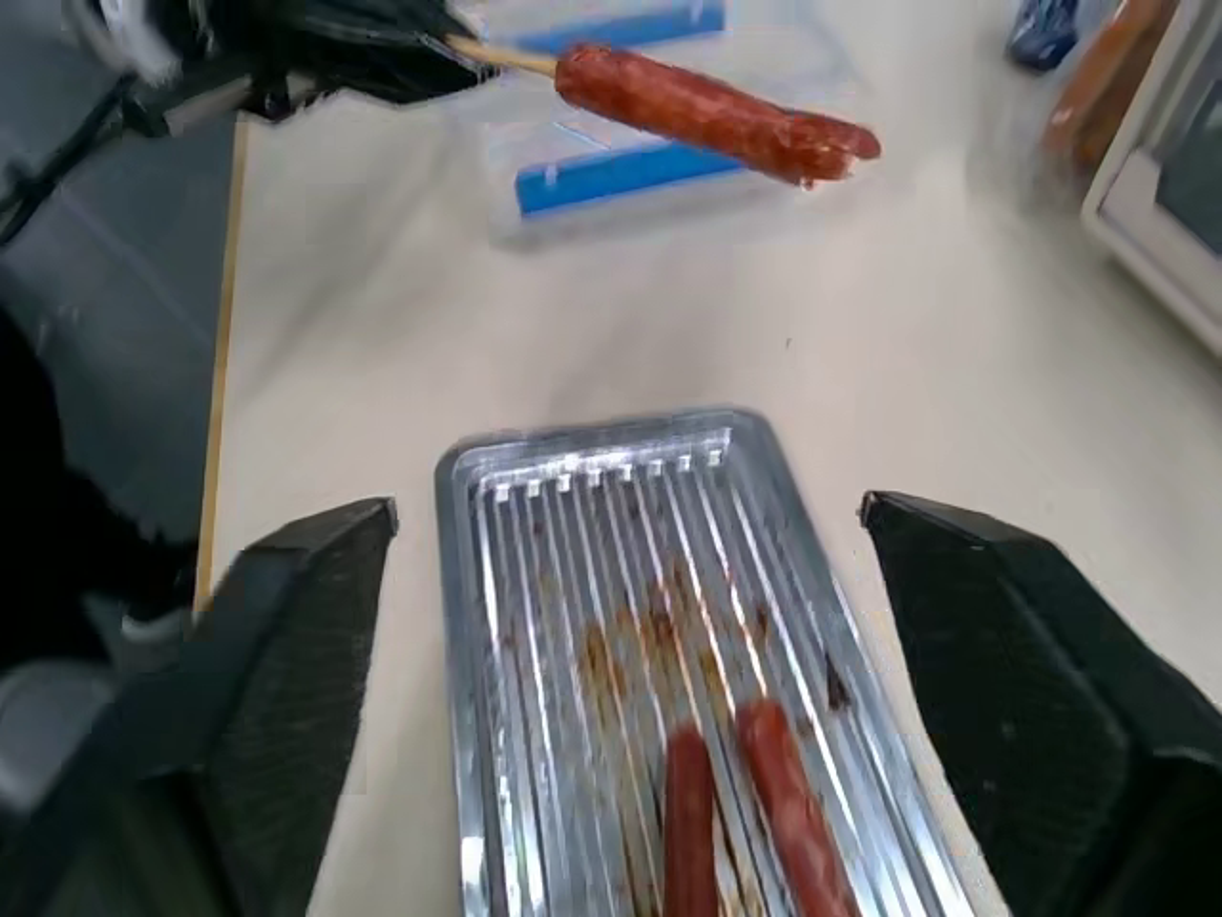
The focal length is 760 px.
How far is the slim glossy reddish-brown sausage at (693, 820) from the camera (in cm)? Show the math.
True span ≈ 1.4 cm
Edge pixels: (665, 820), (713, 820)
Span in the image = 713 − 665 = 48 px
Distance = focal length × true span ÷ span in the image = 760 × 1.4 ÷ 48 = 22.2 cm
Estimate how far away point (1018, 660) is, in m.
0.067
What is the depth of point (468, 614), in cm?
26.8
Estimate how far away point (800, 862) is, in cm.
20.7
